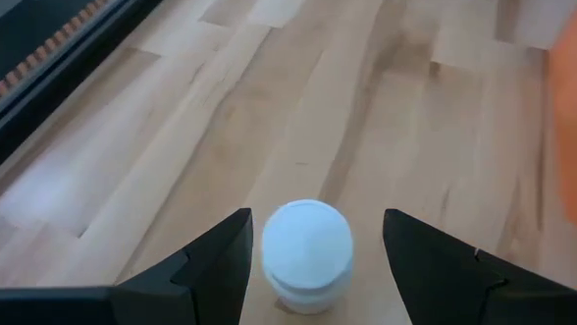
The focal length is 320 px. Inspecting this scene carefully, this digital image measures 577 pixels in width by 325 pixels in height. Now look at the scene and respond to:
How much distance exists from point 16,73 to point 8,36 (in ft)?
1.046

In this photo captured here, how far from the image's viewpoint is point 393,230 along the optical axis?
9.6 cm

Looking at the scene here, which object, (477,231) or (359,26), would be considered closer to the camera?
(477,231)

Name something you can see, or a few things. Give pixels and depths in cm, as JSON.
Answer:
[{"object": "lone pill bottle", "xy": [307, 252], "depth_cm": 12.3}]

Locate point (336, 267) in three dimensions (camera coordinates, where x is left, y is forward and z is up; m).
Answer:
(-0.018, 0.120, -0.040)

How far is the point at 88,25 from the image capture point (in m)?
0.291

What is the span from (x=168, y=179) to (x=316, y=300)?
14.6 centimetres

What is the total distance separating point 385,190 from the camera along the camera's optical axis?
0.210 metres

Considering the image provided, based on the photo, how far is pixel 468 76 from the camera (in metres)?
0.255

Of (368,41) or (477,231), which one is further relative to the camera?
(368,41)

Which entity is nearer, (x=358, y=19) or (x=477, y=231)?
(x=477, y=231)

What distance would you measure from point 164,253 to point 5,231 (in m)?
0.115

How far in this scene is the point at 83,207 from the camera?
21.8cm

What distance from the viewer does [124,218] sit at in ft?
0.696

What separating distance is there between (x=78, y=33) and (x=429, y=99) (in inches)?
12.16

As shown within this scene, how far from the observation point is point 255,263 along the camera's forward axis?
0.630 ft

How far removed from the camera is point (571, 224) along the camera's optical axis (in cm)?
19.0

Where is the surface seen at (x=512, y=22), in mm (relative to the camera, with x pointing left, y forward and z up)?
(-201, 283, 126)
